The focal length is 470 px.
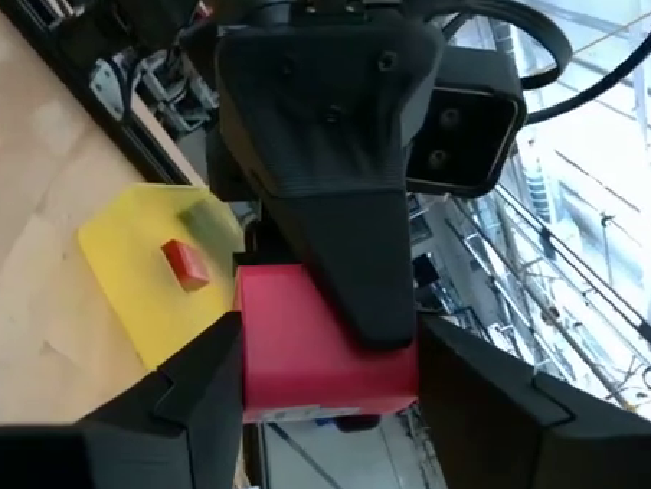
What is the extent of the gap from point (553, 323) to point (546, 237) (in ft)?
3.268

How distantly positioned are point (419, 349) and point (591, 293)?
555.0 cm

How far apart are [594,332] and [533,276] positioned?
0.805 meters

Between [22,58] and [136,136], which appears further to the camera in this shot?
[136,136]

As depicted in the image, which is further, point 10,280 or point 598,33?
point 598,33

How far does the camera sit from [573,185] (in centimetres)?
476.7

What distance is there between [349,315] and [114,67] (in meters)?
0.544

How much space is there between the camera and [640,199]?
13.504 ft

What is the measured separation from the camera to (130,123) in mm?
546

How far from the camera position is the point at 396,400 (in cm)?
10.1

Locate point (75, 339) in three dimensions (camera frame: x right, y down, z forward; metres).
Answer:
(-0.180, 0.069, 0.319)

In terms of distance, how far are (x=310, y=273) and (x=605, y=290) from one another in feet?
17.732

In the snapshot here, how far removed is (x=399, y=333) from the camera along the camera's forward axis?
0.095 metres

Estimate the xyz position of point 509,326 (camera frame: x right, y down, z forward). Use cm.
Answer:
(212.8, 96.3, 563.7)

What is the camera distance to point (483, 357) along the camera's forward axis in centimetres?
8.1

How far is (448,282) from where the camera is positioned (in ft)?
18.521

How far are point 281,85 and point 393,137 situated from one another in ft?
0.103

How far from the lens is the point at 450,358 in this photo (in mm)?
84

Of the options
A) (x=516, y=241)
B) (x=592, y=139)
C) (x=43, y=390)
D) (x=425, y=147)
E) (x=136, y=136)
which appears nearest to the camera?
(x=425, y=147)

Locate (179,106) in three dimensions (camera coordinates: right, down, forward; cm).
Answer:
(-66.1, -62.3, 205.0)

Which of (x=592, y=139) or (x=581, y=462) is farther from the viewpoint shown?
(x=592, y=139)

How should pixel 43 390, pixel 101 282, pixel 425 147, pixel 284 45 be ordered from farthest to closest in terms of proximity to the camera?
pixel 101 282 > pixel 43 390 > pixel 425 147 > pixel 284 45

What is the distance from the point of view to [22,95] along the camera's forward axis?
1.306 ft
